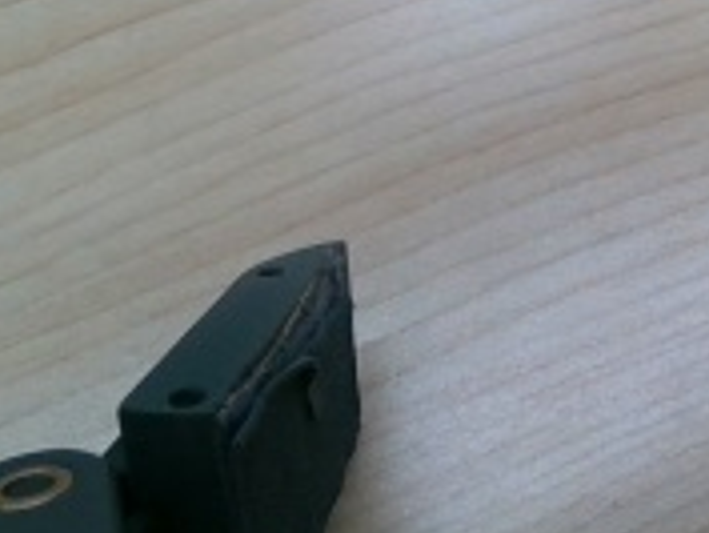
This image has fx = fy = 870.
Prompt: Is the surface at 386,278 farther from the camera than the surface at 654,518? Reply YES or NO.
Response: YES

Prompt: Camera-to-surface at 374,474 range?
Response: Looks like 0.104 meters.

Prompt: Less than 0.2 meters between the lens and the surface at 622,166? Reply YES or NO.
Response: YES

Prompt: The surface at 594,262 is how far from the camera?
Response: It's about 0.112 meters away.

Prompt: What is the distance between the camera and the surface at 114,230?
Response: The surface at 114,230 sits about 0.127 meters away.

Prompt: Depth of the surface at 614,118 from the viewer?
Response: Roughly 0.122 meters from the viewpoint.

